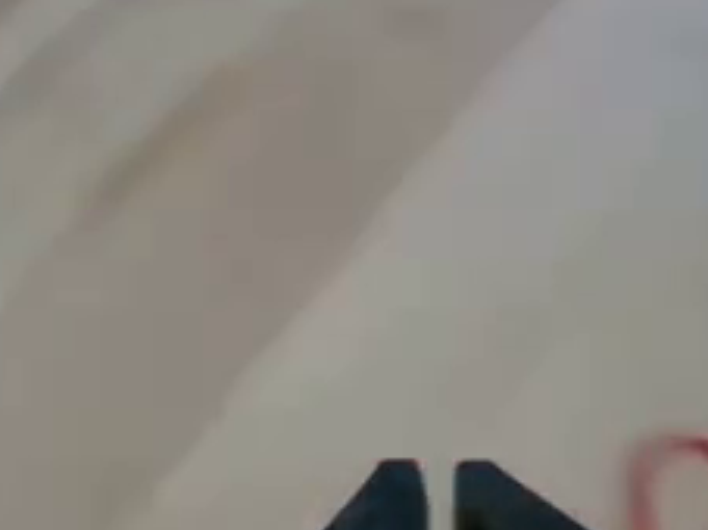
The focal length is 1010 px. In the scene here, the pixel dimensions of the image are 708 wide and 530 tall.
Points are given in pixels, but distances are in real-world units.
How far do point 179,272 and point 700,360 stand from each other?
0.125m

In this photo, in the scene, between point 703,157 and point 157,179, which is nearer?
point 157,179

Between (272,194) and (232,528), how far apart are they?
2.99 inches

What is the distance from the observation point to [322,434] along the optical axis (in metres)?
0.219

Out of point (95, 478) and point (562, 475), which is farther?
point (562, 475)

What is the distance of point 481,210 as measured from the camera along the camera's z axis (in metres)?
0.244

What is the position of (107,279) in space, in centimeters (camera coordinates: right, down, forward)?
(-5.4, 0.3, 21.9)

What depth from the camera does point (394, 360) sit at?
228 millimetres

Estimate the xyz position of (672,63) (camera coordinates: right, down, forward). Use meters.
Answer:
(0.082, -0.052, 0.269)

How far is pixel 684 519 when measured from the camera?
0.759 feet

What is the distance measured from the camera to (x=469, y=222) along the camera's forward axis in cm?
24.2

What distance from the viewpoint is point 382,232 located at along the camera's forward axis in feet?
0.776

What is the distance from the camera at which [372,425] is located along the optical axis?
0.728 ft

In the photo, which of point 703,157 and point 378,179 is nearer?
point 378,179

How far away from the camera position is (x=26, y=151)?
224mm

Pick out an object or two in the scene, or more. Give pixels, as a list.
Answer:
- red band (687,503)

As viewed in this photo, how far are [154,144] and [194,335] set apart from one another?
0.045 m

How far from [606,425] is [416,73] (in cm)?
9.6
